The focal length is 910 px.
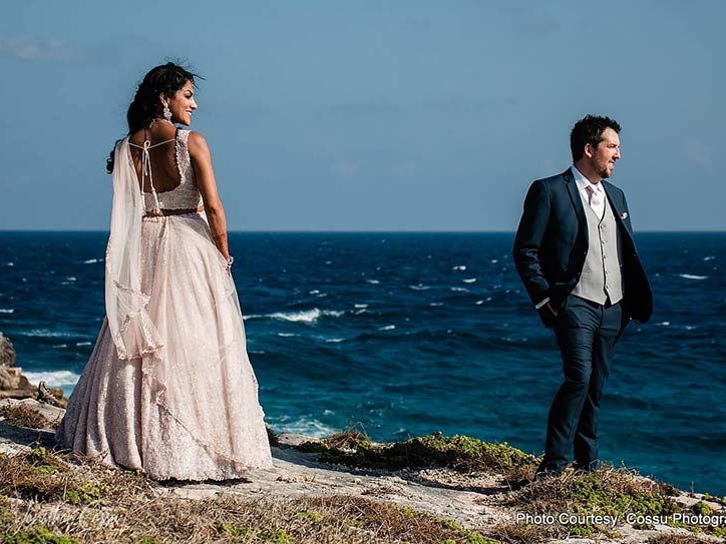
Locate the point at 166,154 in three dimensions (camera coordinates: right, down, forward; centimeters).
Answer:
(-135, -81, 628)

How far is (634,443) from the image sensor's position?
19.1 m

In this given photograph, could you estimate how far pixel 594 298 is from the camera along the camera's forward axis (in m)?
6.63

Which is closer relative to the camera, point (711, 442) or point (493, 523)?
point (493, 523)

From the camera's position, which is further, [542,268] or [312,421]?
[312,421]

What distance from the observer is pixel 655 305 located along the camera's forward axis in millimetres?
45849

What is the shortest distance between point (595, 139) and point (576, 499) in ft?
8.57

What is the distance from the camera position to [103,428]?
6222mm

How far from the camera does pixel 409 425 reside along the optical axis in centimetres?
2015

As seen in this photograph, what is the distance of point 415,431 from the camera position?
19574 mm

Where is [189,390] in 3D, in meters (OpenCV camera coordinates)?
(-1.19, 0.81, 6.22)

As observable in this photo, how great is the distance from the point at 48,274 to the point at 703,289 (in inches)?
1806

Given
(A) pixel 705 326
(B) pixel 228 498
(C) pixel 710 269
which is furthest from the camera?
(C) pixel 710 269

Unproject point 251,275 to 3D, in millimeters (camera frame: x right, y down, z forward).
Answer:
(-8639, 233, 70222)

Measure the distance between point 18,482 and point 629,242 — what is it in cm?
452

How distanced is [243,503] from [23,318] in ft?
112

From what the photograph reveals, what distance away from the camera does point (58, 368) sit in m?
24.3

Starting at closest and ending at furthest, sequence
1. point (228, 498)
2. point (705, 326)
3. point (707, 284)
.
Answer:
1. point (228, 498)
2. point (705, 326)
3. point (707, 284)

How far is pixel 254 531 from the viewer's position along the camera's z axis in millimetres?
5249

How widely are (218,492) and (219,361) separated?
889mm

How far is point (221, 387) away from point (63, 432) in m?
1.21

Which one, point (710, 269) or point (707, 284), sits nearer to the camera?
point (707, 284)

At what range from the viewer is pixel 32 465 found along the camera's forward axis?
5.81m
